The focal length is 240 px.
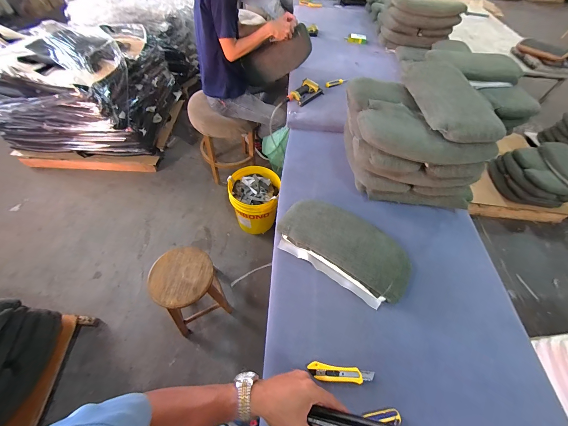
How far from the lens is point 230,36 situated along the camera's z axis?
3.758 ft

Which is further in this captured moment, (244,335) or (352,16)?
(352,16)

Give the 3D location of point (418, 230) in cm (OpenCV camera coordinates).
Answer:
(50.0, 6.4, 88.5)

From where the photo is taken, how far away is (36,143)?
196.8 cm

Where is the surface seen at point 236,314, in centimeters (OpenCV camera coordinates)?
(-28.9, 61.2, 144.6)

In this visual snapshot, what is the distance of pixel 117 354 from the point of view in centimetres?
128.9

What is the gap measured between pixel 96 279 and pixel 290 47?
1.85m

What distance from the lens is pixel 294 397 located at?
1.180 feet

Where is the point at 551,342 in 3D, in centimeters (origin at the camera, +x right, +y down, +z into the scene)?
(117.3, 57.1, 104.9)

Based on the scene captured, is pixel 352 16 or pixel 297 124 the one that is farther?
pixel 352 16

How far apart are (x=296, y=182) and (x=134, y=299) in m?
1.26

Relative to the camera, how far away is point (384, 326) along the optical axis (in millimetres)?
696

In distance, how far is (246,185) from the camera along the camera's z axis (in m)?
1.48

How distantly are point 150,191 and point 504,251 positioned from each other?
277.9 cm

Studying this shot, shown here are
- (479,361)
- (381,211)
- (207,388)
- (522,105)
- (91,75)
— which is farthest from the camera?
(91,75)

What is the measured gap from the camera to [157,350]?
131.8 centimetres

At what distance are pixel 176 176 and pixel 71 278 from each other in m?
0.97

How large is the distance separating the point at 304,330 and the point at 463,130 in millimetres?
775

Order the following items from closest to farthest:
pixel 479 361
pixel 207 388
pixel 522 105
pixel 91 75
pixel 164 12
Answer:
pixel 207 388, pixel 479 361, pixel 522 105, pixel 91 75, pixel 164 12

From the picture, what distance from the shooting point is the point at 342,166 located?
3.451 feet

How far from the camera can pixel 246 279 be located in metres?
1.51

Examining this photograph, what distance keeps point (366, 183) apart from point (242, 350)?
1.17 metres

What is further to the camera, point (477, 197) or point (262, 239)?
point (477, 197)
